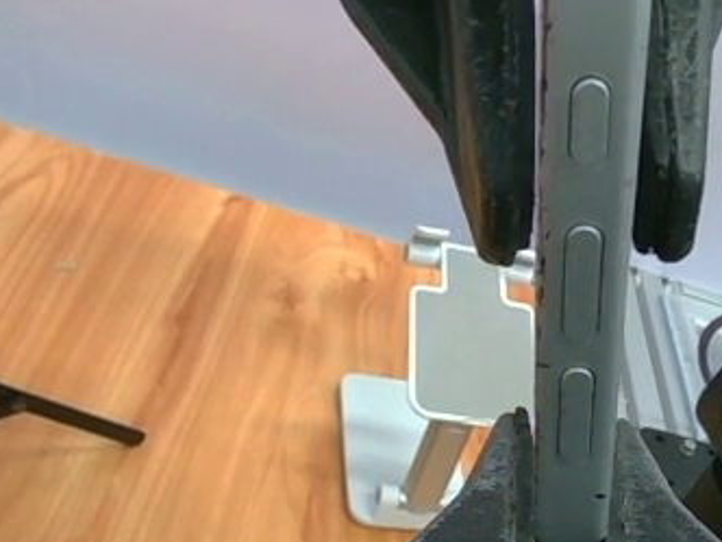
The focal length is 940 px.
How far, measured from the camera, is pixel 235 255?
645mm

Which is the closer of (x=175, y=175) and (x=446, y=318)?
(x=446, y=318)

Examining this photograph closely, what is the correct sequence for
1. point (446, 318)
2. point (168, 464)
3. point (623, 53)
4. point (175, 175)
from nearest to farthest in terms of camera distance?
point (623, 53)
point (446, 318)
point (168, 464)
point (175, 175)

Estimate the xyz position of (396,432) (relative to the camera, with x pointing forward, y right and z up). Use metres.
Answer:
(0.542, 0.022, -0.092)

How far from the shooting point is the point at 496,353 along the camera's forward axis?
44.6cm

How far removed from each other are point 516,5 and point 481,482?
54mm

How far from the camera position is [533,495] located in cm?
10.1

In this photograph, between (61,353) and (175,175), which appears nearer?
(61,353)

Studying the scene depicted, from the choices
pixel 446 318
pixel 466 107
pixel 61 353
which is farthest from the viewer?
pixel 61 353

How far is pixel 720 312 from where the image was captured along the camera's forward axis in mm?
773

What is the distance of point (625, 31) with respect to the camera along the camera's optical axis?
7.9cm

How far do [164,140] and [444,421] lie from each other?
41.0 cm

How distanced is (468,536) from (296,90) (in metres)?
0.651

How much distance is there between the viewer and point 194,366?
554 mm

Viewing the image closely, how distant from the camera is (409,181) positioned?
0.755m

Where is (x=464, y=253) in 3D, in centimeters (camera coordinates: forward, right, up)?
(47.2, 5.2, 0.9)

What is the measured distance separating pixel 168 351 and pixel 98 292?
0.187 ft

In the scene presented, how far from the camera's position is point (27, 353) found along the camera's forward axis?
0.531 metres

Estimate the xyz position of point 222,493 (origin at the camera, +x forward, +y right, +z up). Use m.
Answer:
(0.488, -0.066, -0.110)

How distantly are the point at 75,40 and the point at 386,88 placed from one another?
21.3 cm

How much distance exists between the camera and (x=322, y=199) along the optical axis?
30.37 inches

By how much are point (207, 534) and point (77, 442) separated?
3.13 inches

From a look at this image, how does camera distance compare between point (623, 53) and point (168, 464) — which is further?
point (168, 464)
